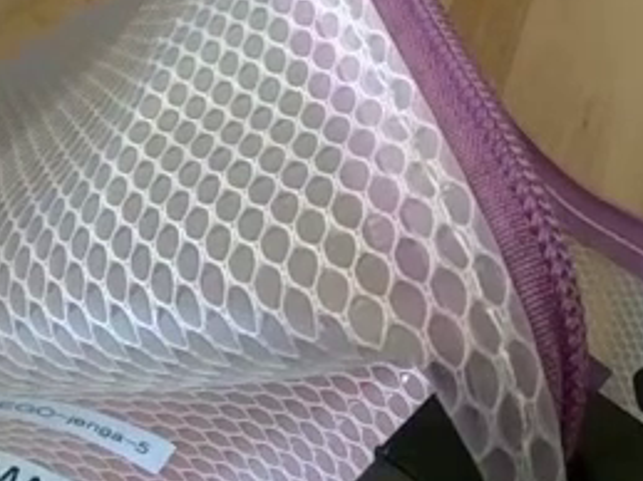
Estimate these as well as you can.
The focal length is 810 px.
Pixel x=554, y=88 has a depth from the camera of 29.4 cm.
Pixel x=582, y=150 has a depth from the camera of 28.3 cm.
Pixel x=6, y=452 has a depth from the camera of 19.2 cm.
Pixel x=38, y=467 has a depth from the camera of 19.0 cm.
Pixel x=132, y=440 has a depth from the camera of 18.5 cm.
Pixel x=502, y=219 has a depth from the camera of 8.5 cm.
